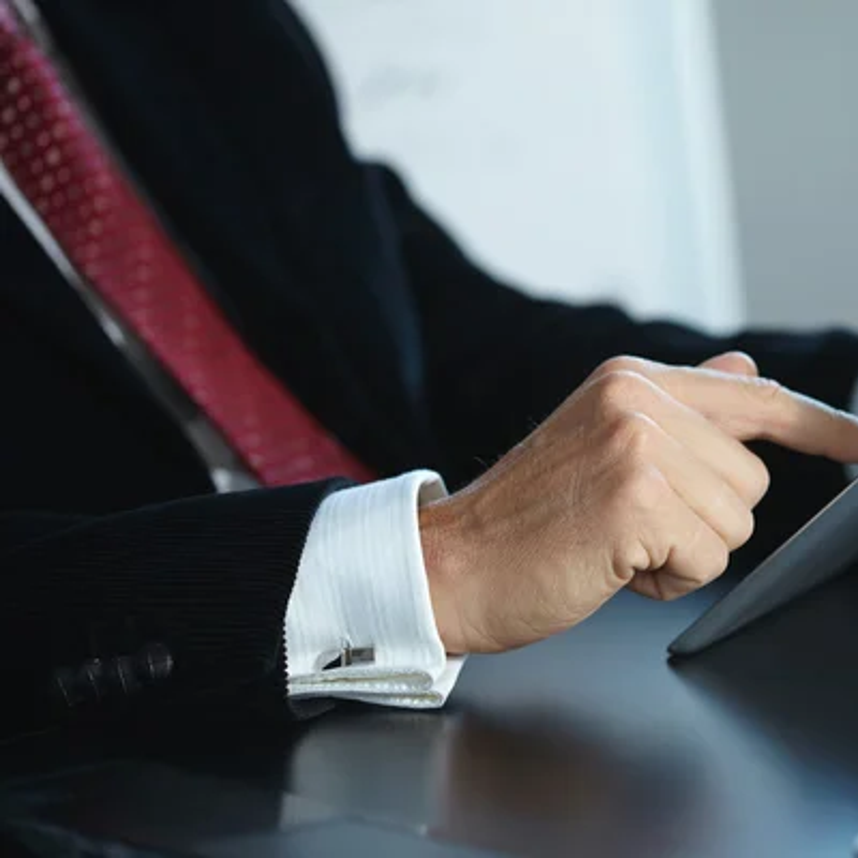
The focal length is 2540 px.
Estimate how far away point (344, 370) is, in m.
1.174
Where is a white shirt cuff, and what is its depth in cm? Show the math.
Pixel: (367, 601)
Opposite edges: (365, 702), (374, 483)
Size in the image = √((374 - 365)² + (702 - 483)²) = 219 px
Real size ≈ 7.0 cm
Distance = focal length × real size / size in the image = 2540 × 7.0 / 219 = 81.2 cm
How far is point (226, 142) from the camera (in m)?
1.220
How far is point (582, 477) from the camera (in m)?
0.804
